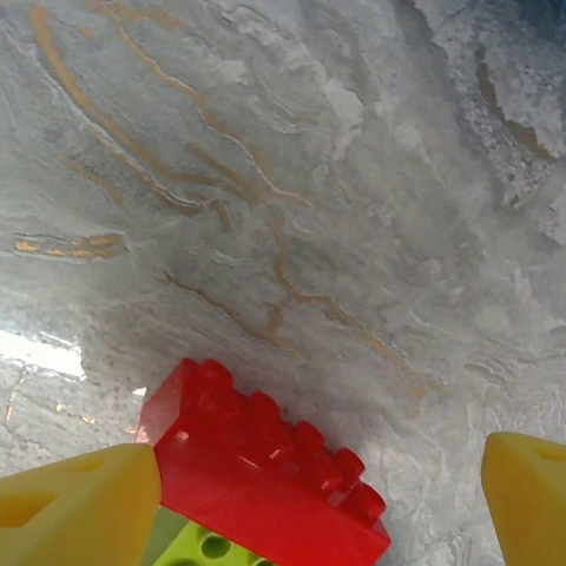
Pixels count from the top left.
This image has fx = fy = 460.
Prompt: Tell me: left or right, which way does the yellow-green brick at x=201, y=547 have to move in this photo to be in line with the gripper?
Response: Right

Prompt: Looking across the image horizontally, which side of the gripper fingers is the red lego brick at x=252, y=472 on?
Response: Left

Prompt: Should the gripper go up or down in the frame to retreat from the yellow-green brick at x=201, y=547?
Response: Up

